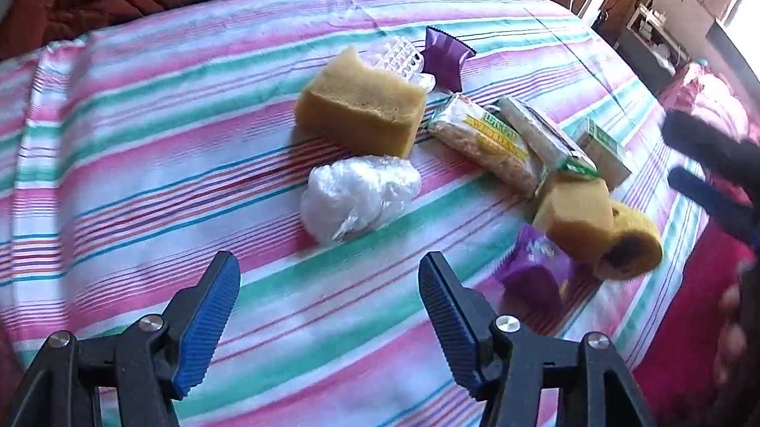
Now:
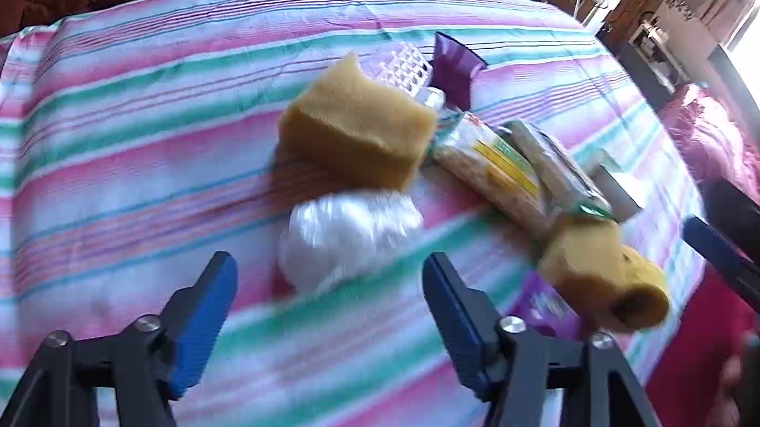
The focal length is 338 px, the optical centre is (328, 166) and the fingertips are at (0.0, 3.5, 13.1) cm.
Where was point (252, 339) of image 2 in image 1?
[280, 286]
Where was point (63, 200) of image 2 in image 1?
[107, 183]
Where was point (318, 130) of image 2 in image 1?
[327, 108]
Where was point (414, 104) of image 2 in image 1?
[407, 83]
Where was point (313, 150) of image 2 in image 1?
[324, 127]
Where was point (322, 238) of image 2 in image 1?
[336, 189]
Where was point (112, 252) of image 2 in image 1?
[155, 220]
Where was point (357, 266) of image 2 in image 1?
[368, 213]
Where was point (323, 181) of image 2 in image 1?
[335, 152]
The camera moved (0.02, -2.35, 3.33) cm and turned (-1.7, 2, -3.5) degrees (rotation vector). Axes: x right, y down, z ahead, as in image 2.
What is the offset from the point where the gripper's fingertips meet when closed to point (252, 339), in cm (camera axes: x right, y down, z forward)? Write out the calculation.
In image 1: (280, 286)
Lens distortion: too large to triangulate
Depth by eye ~ 14.0 cm
Right of the camera ~ -3.5 cm
Down from the camera ~ 8.1 cm
From the fingertips = (right, down, depth) - fingertips = (-3.5, 8.1, 14.0) - (0.0, 3.5, 13.1) = (-3.5, 4.6, 0.9) cm
Between the fingers? no
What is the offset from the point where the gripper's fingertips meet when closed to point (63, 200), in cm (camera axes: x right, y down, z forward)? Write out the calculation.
In image 1: (107, 183)
Lens distortion: too large to triangulate
Depth by eye ~ 15.0 cm
Right of the camera ~ -15.3 cm
Down from the camera ~ 1.9 cm
From the fingertips = (right, down, depth) - fingertips = (-15.3, 1.9, 15.0) - (0.0, 3.5, 13.1) = (-15.3, -1.6, 1.9) cm
Between the fingers? no
